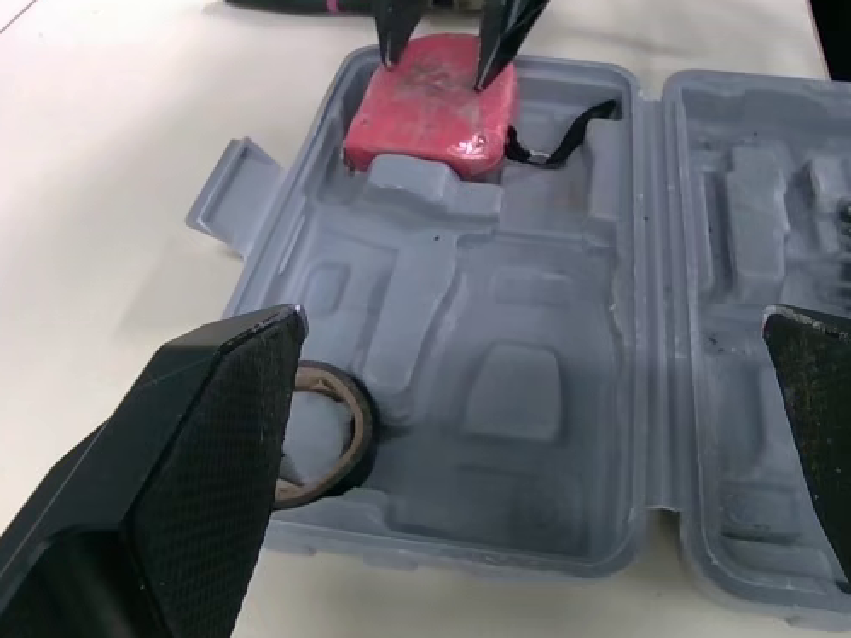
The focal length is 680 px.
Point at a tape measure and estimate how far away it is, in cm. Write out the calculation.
Position in the image: (430, 104)
Edge pixels: (363, 97), (513, 109)
Size in the image = sqrt((513 - 363)^2 + (109 - 97)^2) = 150 px
Physical size: about 5.6 cm
Distance from the camera = focal length * physical size / size in the image = 680 * 5.6 / 150 = 25.4 cm
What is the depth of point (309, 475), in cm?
17.1
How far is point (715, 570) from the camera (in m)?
0.15
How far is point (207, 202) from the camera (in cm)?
20.4
